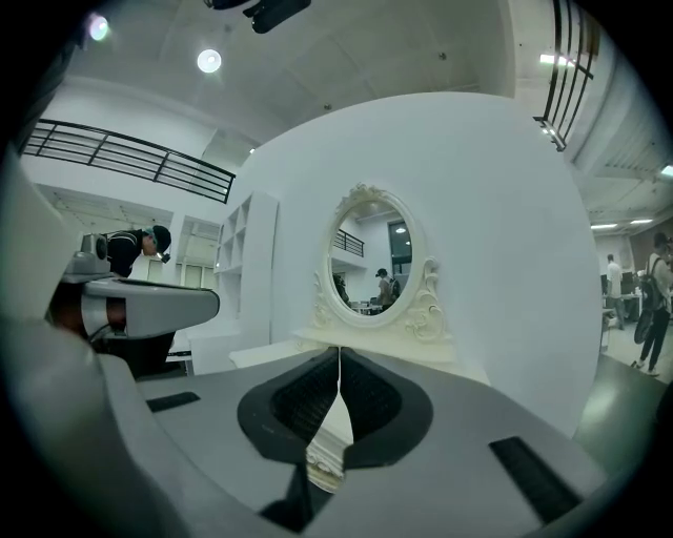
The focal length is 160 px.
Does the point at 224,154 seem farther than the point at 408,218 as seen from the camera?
Yes

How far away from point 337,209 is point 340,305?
50.2 centimetres

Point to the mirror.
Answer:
[380,269]

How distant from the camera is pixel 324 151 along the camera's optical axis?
1.02 metres

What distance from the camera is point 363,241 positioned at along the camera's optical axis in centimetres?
75.2

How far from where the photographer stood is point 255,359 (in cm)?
56.8

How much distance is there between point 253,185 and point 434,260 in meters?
2.24

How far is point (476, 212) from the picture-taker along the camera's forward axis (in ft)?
1.48

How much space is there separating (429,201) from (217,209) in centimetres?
340.4

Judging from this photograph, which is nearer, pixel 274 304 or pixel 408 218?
pixel 408 218

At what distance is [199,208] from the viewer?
2.21 meters

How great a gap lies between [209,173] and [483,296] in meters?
4.17

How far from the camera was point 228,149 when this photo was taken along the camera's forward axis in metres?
3.04

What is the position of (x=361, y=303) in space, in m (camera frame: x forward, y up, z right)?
(0.710, -0.154, 0.101)

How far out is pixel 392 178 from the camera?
26.36 inches

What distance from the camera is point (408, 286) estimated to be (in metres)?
0.55

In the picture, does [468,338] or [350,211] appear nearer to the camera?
[468,338]

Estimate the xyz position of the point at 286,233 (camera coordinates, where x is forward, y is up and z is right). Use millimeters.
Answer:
(1134, 268, -393)
